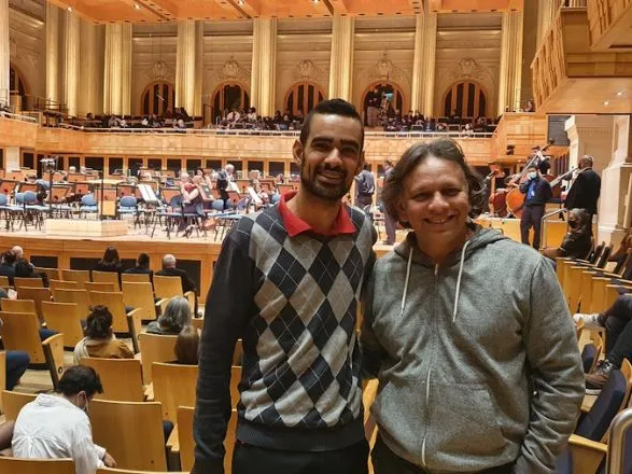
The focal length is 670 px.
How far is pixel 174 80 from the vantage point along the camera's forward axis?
28213mm

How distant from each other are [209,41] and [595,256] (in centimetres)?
2280

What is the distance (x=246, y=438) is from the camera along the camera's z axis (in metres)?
1.60

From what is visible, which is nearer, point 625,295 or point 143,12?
point 625,295

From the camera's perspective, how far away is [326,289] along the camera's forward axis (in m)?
1.61

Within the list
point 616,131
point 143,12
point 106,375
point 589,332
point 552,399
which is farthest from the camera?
point 143,12

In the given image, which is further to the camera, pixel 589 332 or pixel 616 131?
pixel 616 131

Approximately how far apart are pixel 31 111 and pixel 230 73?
26.3 feet

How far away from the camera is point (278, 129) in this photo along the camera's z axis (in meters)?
23.1

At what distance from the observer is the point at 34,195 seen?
493 inches

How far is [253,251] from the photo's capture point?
1602 mm

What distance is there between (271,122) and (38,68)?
10.1 metres

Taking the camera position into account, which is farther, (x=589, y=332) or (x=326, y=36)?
(x=326, y=36)

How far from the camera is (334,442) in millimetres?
1574

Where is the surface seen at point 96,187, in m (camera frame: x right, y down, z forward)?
(-4.55, -1.01, 13.76)

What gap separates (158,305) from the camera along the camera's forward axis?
6412 mm

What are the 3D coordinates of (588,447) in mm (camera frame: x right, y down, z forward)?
(982, 759, 2413)

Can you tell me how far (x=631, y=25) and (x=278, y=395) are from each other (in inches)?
213

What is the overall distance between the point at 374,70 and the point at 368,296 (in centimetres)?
2588

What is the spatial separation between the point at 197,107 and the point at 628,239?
2244 centimetres

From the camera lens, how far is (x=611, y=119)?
12534 millimetres

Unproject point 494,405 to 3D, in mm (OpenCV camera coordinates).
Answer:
(393, 371, 1469)

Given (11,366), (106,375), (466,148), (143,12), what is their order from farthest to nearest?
(143,12) → (466,148) → (11,366) → (106,375)
